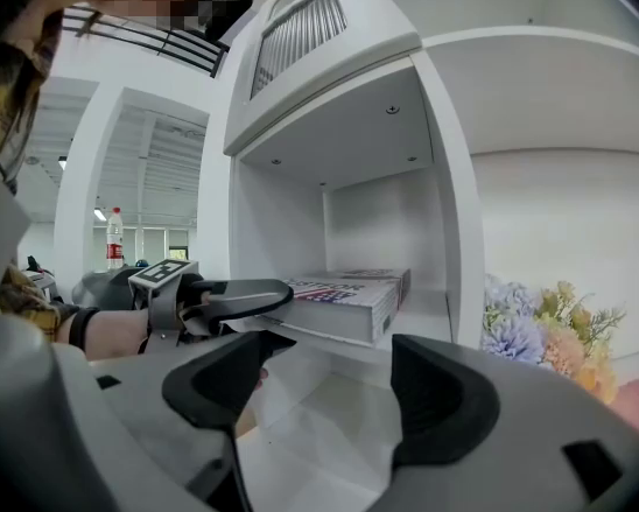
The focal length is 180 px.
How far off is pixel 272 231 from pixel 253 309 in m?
0.170

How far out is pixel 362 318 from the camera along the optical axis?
0.134 metres

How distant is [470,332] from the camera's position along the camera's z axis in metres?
0.086

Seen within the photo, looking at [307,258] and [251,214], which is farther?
[307,258]

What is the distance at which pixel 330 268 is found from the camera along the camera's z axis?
0.439 metres

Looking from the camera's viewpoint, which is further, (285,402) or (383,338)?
(285,402)

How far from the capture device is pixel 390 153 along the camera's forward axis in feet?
0.780

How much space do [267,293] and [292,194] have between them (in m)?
0.234

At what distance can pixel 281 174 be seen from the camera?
304mm

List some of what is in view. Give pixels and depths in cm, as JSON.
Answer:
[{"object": "shelf", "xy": [453, 176], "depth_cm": 8.8}]

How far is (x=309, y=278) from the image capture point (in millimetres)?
310

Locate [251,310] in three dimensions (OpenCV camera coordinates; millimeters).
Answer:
(-63, 51, 156)

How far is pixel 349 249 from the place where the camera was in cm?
41.0

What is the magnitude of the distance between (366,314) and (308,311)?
0.057 meters

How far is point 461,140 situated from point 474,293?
98 millimetres

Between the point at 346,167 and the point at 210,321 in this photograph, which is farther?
the point at 346,167

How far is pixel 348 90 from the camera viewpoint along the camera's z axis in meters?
0.124

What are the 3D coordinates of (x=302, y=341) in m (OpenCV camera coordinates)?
(-0.017, 0.086, 0.170)
